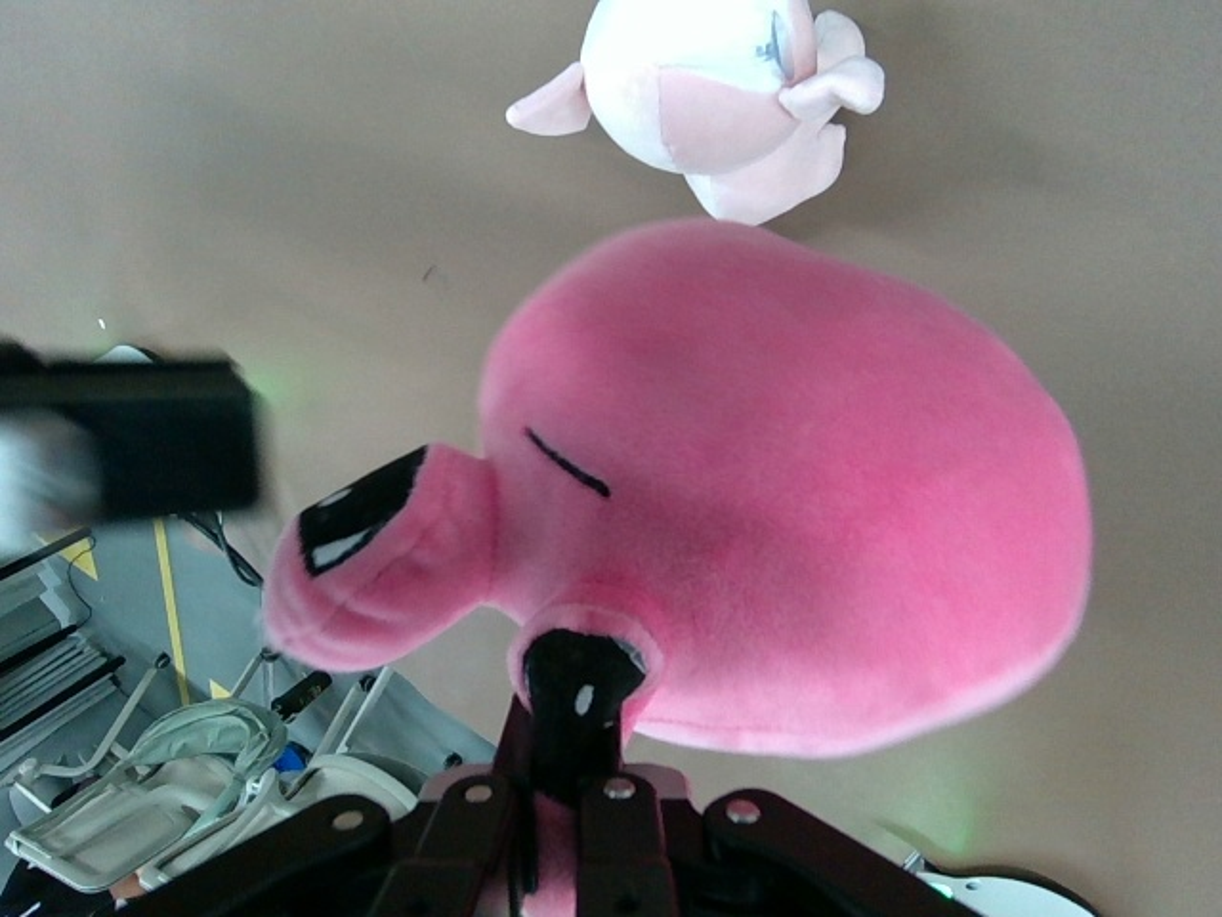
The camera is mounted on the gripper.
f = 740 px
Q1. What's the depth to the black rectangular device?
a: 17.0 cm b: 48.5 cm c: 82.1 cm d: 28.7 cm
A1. a

